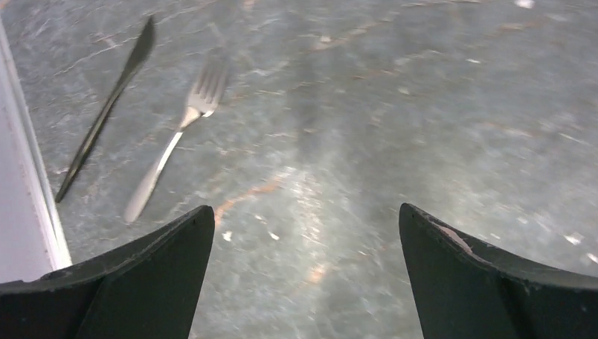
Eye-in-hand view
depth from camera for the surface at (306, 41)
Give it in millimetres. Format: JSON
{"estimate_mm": 274}
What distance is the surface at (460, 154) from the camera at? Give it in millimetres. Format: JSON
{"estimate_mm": 271}
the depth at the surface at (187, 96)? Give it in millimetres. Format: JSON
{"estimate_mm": 299}
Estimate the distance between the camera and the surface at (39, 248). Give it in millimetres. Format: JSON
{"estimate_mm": 354}
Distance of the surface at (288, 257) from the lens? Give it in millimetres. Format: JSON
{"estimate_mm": 315}
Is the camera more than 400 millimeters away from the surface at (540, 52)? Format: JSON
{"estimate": false}
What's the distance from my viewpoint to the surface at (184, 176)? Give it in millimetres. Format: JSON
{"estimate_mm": 315}
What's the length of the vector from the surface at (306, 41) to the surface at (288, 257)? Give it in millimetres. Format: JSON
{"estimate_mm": 200}
